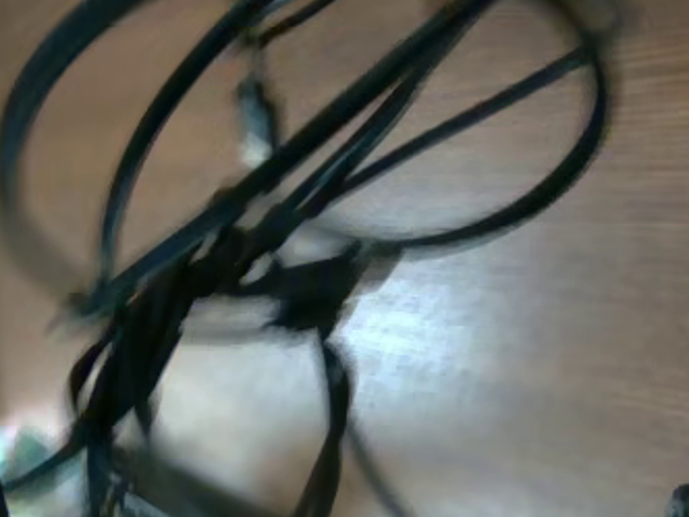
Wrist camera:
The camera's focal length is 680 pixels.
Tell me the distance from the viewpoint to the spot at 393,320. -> 287mm.
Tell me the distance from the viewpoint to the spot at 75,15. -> 398mm.
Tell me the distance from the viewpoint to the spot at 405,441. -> 307mm.
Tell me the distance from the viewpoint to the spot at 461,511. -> 296mm.
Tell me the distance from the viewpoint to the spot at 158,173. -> 388mm.
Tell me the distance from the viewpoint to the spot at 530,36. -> 202mm.
